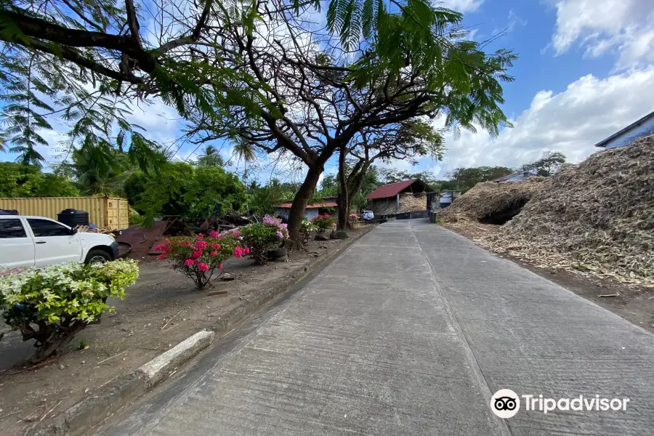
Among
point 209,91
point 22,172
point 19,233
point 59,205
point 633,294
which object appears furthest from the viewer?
point 22,172

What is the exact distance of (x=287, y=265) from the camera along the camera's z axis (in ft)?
25.2

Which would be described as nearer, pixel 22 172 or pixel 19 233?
pixel 19 233

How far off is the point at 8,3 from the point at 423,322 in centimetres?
489

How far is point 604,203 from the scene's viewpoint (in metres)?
8.49

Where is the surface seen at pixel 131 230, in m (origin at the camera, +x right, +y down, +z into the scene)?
(-6.43, 0.42, 10.40)

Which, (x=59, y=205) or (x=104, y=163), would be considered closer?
(x=104, y=163)

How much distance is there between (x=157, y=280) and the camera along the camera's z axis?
6301 millimetres

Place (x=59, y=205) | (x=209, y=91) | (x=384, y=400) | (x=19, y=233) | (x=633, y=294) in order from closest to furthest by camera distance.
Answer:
(x=384, y=400) → (x=209, y=91) → (x=633, y=294) → (x=19, y=233) → (x=59, y=205)

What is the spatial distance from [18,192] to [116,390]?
2102cm

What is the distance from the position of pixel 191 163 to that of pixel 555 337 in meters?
5.30

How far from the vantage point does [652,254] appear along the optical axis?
576 centimetres

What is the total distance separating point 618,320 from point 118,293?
558 centimetres

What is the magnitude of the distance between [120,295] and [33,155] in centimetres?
182

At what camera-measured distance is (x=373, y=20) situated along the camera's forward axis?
2.48 metres

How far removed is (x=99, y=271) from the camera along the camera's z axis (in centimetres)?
304

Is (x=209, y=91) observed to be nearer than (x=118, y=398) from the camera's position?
No

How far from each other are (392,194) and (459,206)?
15542 mm

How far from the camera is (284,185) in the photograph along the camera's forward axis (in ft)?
42.1

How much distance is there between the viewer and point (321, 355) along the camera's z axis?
3.03 meters

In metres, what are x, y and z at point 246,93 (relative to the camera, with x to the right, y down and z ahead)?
(-1.00, -1.55, 3.95)

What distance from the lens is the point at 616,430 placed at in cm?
201

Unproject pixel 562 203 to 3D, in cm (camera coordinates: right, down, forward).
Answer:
(775, -49, 1041)
